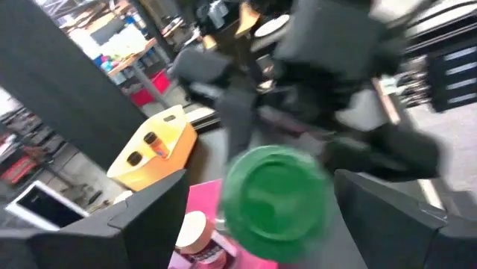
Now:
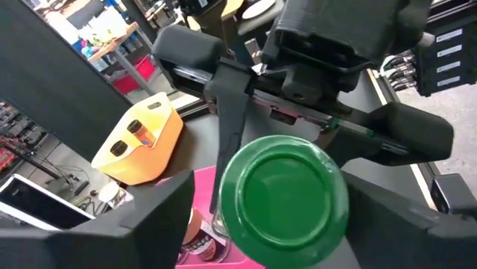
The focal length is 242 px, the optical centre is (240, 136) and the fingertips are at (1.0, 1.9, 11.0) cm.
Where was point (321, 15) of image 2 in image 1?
[316, 44]
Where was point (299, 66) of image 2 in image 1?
[298, 87]
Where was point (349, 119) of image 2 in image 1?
[348, 136]
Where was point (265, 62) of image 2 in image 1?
[275, 79]
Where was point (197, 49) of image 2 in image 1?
[210, 69]
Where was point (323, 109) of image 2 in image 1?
[323, 126]
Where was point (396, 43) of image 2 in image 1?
[381, 69]
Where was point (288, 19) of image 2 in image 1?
[289, 46]
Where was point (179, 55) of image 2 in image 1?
[195, 74]
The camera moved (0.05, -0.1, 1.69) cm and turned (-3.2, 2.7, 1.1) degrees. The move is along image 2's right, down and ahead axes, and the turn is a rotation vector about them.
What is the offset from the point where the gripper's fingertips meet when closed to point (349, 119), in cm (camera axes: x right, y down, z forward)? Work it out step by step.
In image 1: (348, 136)
Lens distortion: small, but there's too little parallax to triangulate reliably
Depth by eye ≈ 16.0 cm
Right of the camera = (x - centre x) * depth / focal length = (349 - 240) * 16.0 / 242 = 7.2 cm
Down from the camera = (y - centre y) * depth / focal length = (119 - 136) * 16.0 / 242 = -1.1 cm
From the fingertips = (right, down, depth) - fingertips = (7.2, -1.1, 16.0) - (1.0, 1.9, 11.0) = (6.2, -3.0, 5.0) cm
If I closed now, would that point be between the fingertips? no
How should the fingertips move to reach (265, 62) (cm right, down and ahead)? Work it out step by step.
In image 1: (275, 79)
Lens distortion: small
Without the rotation = (275, 79) rotated by (3.2, -2.7, -1.1) degrees = (263, 64)
Disparity in x = 263 - 265 = -2 px, too small to triangulate
Depth by eye ≈ 15.2 cm
Right of the camera = (x - centre x) * depth / focal length = (265 - 240) * 15.2 / 242 = 1.6 cm
Down from the camera = (y - centre y) * depth / focal length = (62 - 136) * 15.2 / 242 = -4.6 cm
From the fingertips = (right, down, depth) - fingertips = (1.6, -4.6, 15.2) - (1.0, 1.9, 11.0) = (0.6, -6.5, 4.2) cm
If I closed now, would that point be between the fingertips? no
